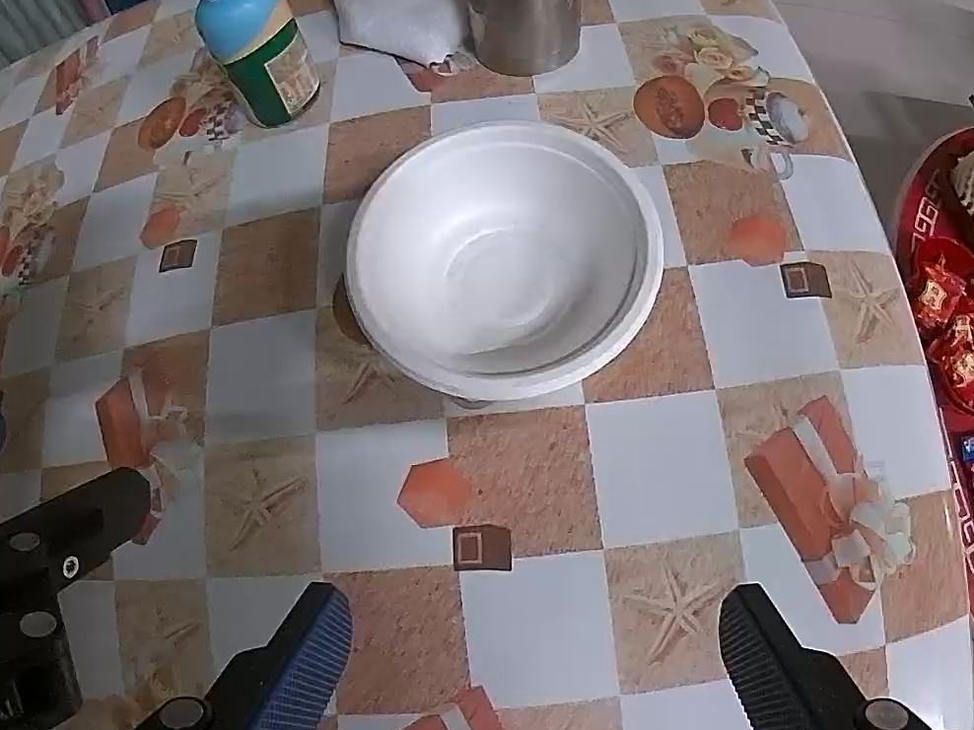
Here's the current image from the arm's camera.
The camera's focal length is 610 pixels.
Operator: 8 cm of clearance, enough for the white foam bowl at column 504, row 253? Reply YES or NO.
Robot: NO.
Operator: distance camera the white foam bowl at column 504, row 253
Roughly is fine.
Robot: 29 cm.
